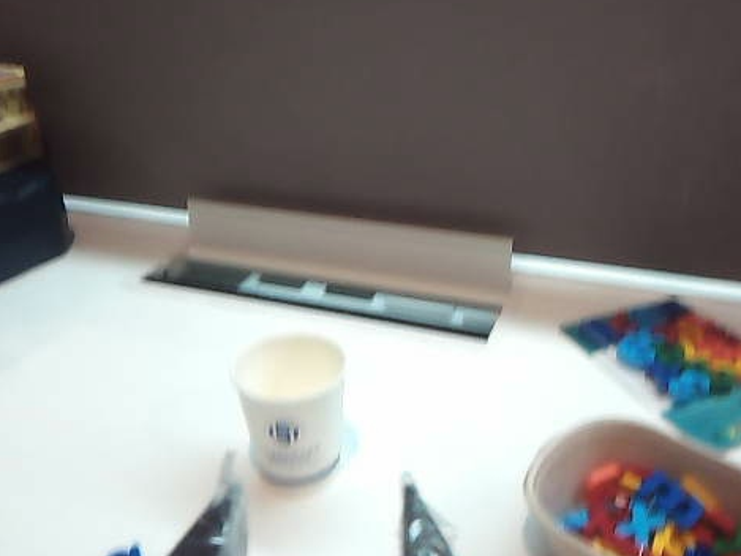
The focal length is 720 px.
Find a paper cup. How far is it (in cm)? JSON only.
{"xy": [289, 376], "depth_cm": 48.4}
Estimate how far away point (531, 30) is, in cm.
61.8
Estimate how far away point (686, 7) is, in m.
0.57
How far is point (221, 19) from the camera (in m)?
0.73
